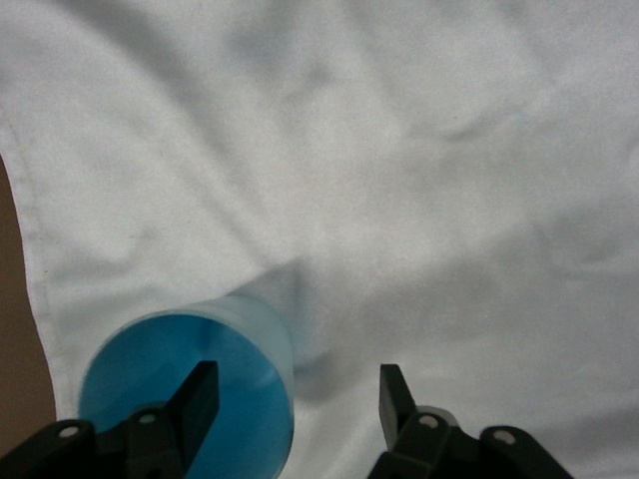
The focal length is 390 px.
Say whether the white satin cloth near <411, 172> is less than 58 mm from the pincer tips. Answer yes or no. No.
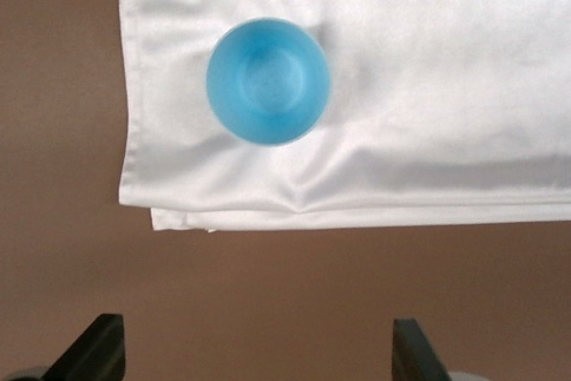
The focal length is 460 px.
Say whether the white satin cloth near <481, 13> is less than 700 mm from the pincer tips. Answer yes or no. Yes.
